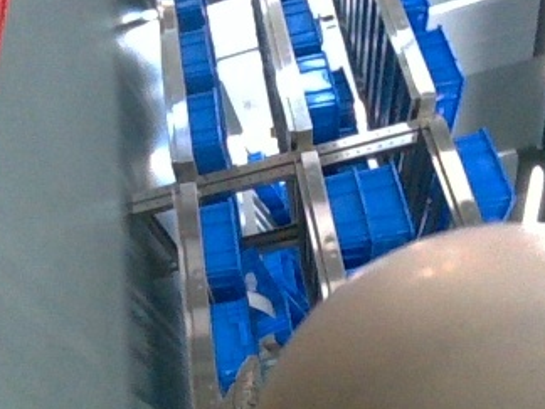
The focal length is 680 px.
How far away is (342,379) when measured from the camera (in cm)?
7.3

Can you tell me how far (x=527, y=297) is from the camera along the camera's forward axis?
0.238 feet

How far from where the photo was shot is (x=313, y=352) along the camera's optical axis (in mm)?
78

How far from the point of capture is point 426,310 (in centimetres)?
7.5

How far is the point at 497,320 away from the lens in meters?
0.071

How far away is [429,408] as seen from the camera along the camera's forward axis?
0.068m

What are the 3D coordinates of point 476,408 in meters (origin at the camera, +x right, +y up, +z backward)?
(0.020, -0.020, -0.067)

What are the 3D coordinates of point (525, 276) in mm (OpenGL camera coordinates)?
(27, -8, -74)

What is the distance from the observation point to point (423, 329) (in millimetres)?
73

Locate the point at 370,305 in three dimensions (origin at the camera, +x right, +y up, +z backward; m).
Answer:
(0.011, -0.012, -0.078)

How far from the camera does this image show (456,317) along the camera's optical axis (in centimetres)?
7.3

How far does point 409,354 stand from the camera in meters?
0.072
